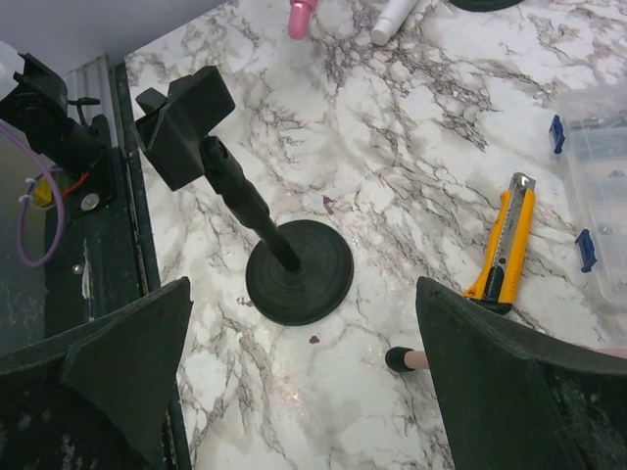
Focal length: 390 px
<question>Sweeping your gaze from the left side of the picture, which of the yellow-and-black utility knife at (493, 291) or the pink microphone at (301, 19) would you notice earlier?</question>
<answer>The pink microphone</answer>
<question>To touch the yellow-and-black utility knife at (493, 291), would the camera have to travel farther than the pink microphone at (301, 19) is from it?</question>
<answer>No</answer>
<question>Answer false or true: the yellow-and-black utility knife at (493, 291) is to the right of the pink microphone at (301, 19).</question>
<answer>True</answer>
